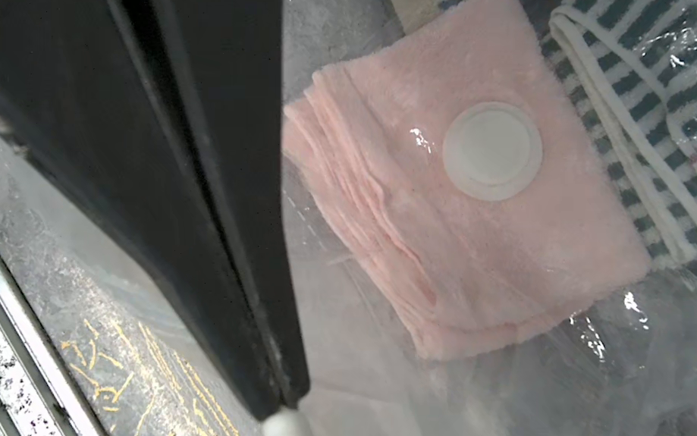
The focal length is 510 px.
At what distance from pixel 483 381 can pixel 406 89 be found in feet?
0.58

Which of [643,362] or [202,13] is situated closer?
[202,13]

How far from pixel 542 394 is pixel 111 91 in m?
0.30

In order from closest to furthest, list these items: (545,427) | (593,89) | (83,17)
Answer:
(83,17) < (545,427) < (593,89)

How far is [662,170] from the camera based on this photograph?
0.34 m

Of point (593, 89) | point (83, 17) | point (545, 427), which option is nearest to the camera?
point (83, 17)

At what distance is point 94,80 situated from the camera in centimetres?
7.1

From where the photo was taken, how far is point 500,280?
318 mm

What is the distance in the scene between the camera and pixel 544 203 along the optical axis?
329mm

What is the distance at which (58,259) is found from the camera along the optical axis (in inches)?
12.63

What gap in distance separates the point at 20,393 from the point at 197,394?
0.11 m

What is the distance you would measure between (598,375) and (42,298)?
0.35 metres

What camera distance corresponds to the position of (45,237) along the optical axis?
324 mm

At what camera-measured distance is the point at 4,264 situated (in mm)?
323

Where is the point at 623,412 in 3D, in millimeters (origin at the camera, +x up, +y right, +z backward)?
(-107, 161, -302)

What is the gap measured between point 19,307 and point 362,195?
0.23 m

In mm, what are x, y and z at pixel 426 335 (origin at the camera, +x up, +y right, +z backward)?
(-68, 46, -310)

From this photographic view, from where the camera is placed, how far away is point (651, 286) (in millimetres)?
319

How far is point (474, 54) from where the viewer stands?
1.124ft

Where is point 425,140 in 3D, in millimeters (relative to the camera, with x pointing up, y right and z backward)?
(45, 48, -336)

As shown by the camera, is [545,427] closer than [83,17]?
No

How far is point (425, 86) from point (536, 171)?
87 millimetres
